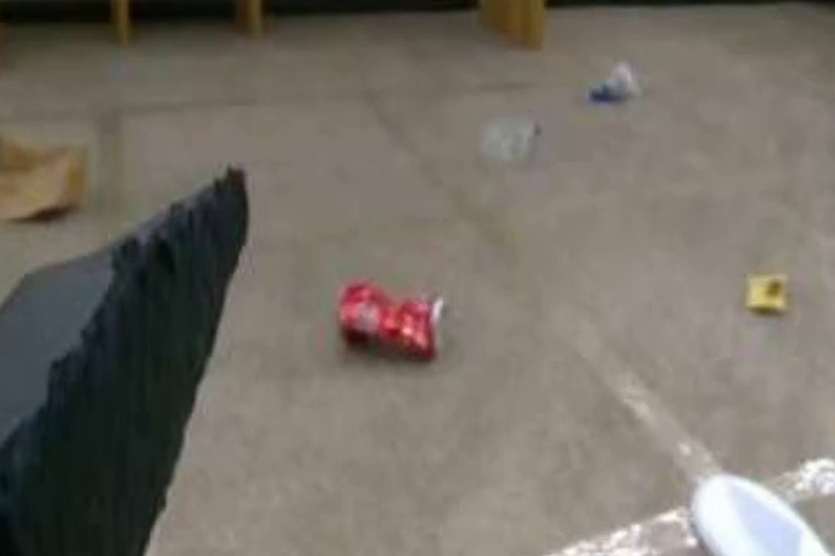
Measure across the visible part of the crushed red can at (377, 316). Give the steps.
Physical span ≈ 12.2 cm
Endpoints: (339, 309), (437, 329)
Apparent span = √((437 − 339)² + (329 − 309)²) = 100 px
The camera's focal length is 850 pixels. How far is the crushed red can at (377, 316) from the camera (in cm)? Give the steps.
Depth = focal length × physical span / apparent span = 850 × 12.2 / 100 = 103.7 cm
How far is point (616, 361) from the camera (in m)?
1.081
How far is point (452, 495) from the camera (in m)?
0.849
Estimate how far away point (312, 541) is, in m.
0.786
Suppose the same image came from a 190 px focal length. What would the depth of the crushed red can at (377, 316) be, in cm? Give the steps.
Depth = focal length × physical span / apparent span = 190 × 12.2 / 100 = 23.2 cm
